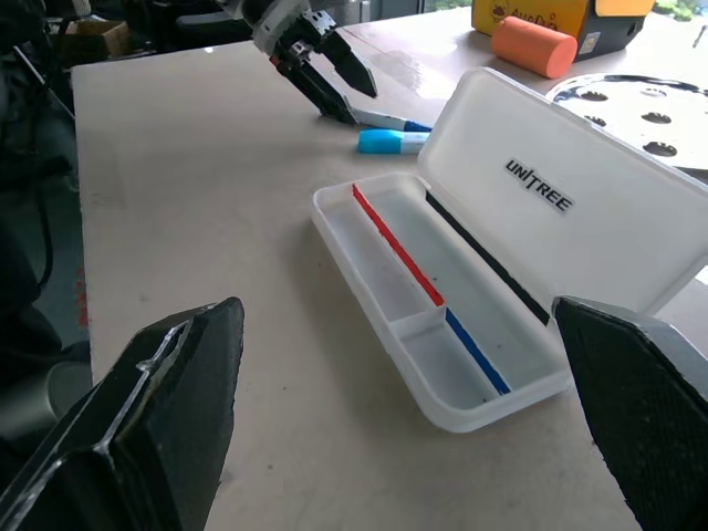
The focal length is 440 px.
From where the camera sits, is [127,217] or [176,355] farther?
[127,217]

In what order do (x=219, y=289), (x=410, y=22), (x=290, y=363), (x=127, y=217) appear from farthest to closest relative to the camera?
(x=410, y=22), (x=127, y=217), (x=219, y=289), (x=290, y=363)

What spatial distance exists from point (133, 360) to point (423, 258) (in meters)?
0.239

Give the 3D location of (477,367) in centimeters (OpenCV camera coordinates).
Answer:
(6.7, 5.2, 22.7)

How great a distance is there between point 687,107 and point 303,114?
0.396m

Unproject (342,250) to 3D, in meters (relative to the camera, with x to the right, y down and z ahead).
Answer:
(-0.004, -0.011, 0.282)

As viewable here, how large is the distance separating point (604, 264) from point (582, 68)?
42.2 centimetres

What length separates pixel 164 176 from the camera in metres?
0.375

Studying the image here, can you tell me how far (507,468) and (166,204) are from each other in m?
0.299

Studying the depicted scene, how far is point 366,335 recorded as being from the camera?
247 mm

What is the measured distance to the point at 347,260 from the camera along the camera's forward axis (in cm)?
27.6

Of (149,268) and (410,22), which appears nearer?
(149,268)

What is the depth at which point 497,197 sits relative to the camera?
282 millimetres

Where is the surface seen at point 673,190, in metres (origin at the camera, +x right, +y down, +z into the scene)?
(0.153, -0.037, 0.202)

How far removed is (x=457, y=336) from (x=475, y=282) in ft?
0.147

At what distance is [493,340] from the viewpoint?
0.239m

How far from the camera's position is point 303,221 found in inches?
12.77

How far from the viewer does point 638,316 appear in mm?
79

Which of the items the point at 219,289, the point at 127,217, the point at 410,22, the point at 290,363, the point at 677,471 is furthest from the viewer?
the point at 410,22

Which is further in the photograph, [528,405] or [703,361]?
[528,405]

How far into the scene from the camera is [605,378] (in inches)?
3.21

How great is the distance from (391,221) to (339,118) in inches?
6.55

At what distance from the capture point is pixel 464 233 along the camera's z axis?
0.299 m
